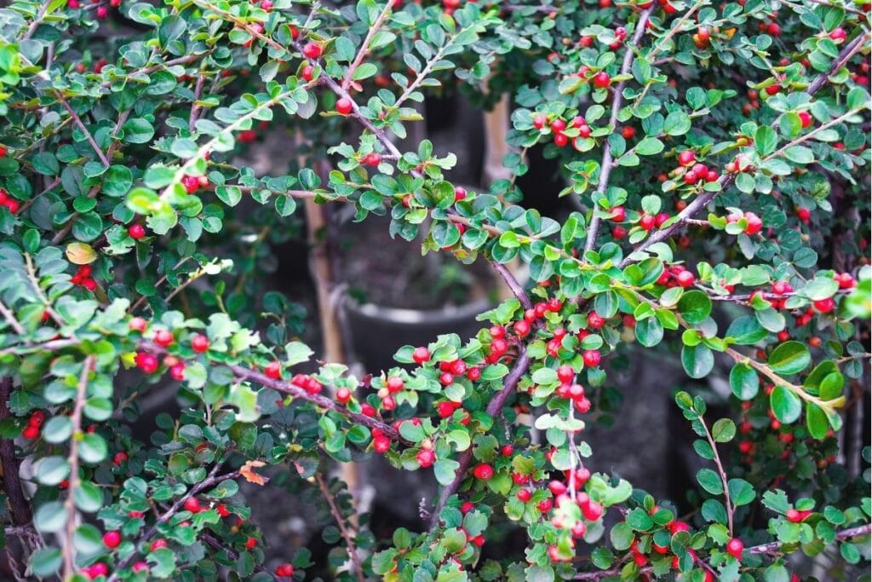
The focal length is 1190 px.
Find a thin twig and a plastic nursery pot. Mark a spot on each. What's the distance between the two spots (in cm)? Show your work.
Thin twig: pixel (493, 412), depth ≈ 85.2 cm
Plastic nursery pot: pixel (405, 327), depth ≈ 171.1 cm
Difference in the image plane ≈ 9.1 cm
Depth difference = 171.1 - 85.2 = 85.9 cm
Straight-line distance = sqrt(difference in the image plane^2 + depth difference^2) = sqrt(9.1^2 + 85.9^2) = 86.4 cm
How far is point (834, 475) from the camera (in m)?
0.961
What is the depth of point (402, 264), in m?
1.890
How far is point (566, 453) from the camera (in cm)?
78.7
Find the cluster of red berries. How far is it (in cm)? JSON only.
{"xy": [561, 128], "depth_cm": 90.7}
